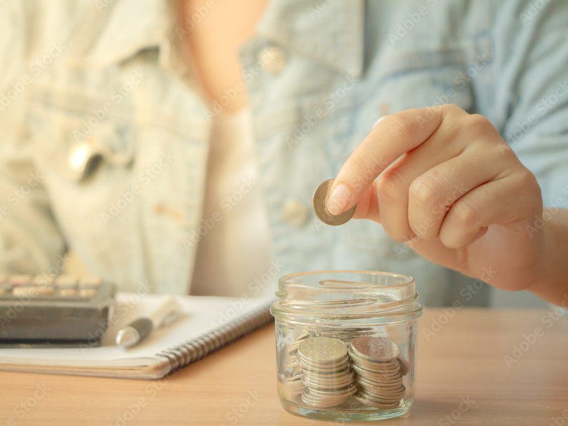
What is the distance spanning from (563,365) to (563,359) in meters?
0.02

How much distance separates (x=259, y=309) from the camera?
623mm

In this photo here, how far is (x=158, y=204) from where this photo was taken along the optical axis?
105cm

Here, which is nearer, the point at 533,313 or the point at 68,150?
the point at 533,313

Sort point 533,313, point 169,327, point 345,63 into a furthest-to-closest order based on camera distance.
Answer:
point 345,63 → point 533,313 → point 169,327

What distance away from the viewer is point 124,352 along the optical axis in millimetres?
471

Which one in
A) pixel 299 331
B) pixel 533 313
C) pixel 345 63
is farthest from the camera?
pixel 345 63

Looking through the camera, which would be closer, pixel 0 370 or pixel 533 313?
pixel 0 370

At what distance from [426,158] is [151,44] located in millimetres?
804

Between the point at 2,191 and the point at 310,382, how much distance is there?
1.04m

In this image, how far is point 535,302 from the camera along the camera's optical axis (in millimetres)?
1284

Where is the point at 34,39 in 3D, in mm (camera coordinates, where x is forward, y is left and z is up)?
(1138, 586, 409)

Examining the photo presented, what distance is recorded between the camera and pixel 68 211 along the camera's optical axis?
3.62ft

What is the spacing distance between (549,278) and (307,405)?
0.32 meters

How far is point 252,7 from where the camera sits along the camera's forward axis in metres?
1.09

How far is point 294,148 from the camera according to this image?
964 mm

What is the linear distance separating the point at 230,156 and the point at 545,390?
78 centimetres

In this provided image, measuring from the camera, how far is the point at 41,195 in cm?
116

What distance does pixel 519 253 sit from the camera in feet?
1.57

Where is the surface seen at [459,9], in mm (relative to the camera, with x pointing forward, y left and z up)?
(917, -328, 382)

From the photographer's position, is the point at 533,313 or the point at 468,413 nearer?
the point at 468,413

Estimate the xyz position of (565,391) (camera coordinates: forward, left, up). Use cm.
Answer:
(41, -24, -15)

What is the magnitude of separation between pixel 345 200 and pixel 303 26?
0.67m
